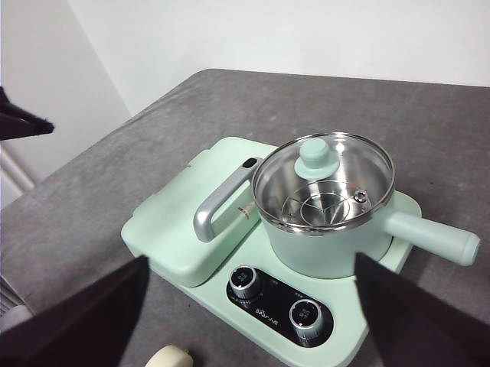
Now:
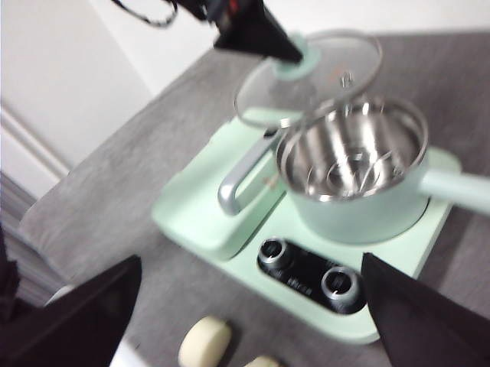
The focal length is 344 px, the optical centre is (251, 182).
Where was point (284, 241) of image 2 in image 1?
[255, 271]
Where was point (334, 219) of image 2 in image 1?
[305, 252]
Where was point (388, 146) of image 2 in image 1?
[358, 185]
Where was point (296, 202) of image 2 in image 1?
[269, 231]
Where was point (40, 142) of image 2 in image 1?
[7, 151]
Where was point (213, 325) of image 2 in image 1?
[174, 355]
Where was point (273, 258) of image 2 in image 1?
[243, 287]
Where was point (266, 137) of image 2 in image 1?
[245, 166]
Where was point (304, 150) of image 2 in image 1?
[280, 182]
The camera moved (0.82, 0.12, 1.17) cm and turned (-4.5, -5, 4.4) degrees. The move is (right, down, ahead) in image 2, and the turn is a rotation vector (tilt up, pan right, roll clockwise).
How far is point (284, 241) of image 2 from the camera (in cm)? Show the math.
Match in image 1: (255, 271)
Lens distortion: small
Corrected for the turn = (255, 271) rotated by (4.5, 5, -4.4) degrees = (291, 241)
Parallax in x = 291 - 284 = 7 px, too small to triangulate
Depth by eye ≈ 39.5 cm
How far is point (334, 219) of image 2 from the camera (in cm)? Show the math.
Match in image 1: (305, 252)
Lens distortion: small
Corrected for the turn = (305, 252) rotated by (4.5, 5, -4.4) degrees = (340, 220)
Parallax in x = 340 - 334 = 6 px, too small to triangulate
Depth by eye ≈ 35.2 cm
